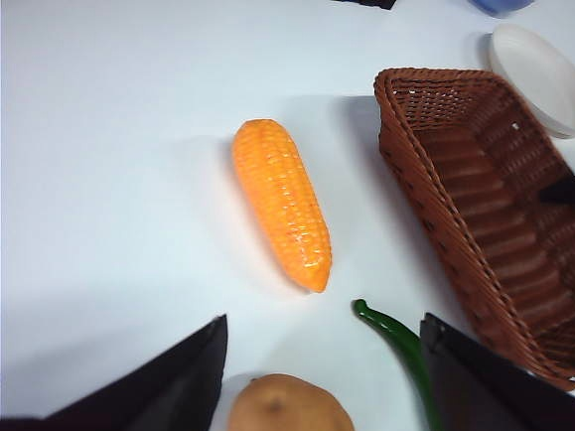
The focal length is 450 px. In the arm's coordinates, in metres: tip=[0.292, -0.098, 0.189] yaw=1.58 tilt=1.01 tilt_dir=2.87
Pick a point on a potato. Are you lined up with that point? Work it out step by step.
Potato: pixel (290, 429)
Where the gripper would land if lowered straight down: (225, 422)
Offset right in the picture ≈ 0.026 m
Offset up in the picture ≈ -0.007 m
Picture right, in the arm's axes = (cos(yaw), sin(yaw)) = (cos(1.58), sin(1.58)) = (-0.009, 1.000)
Picture up, in the arm's axes = (-sin(yaw), cos(yaw)) = (-1.000, -0.009)
Move = offset right × picture right + offset up × picture up = 0.026 × (-0.009, 1.000) + (-0.007) × (-1.000, -0.009) = (0.007, 0.026) m
Target = tip + move = (0.292, -0.098) + (0.007, 0.026) = (0.299, -0.072) m
Distance to move = √(0.007² + 0.026²) = 0.027 m
Lined up (within 0.02 m)? 0.027 ≥ 0.02, so no
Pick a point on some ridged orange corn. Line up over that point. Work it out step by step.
Ridged orange corn: pixel (268, 163)
Where the gripper would land if lowered straight down: (225, 422)
Offset right in the picture ≈ 0.007 m
Offset up in the picture ≈ 0.167 m
Picture right, in the arm's axes = (cos(yaw), sin(yaw)) = (cos(1.58), sin(1.58)) = (-0.009, 1.000)
Picture up, in the arm's axes = (-sin(yaw), cos(yaw)) = (-1.000, -0.009)
Move = offset right × picture right + offset up × picture up = 0.007 × (-0.009, 1.000) + 0.167 × (-1.000, -0.009) = (-0.167, 0.005) m
Target = tip + move = (0.292, -0.098) + (-0.167, 0.005) = (0.125, -0.093) m
Distance to move = √((-0.167)² + 0.005²) = 0.167 m
Lined up already (within 0.02 m)? 0.167 ≥ 0.02, so no
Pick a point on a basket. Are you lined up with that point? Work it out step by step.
Basket: pixel (541, 275)
Where the gripper would land if lowered straight down: (225, 422)
Offset right in the picture ≈ 0.279 m
Offset up in the picture ≈ 0.152 m
Picture right, in the arm's axes = (cos(yaw), sin(yaw)) = (cos(1.58), sin(1.58)) = (-0.009, 1.000)
Picture up, in the arm's axes = (-sin(yaw), cos(yaw)) = (-1.000, -0.009)
Move = offset right × picture right + offset up × picture up = 0.279 × (-0.009, 1.000) + 0.152 × (-1.000, -0.009) = (-0.155, 0.278) m
Target = tip + move = (0.292, -0.098) + (-0.155, 0.278) = (0.137, 0.180) m
Distance to move = √((-0.155)² + 0.278²) = 0.318 m
Lined up (within 0.02 m)? 0.318 ≥ 0.02, so no
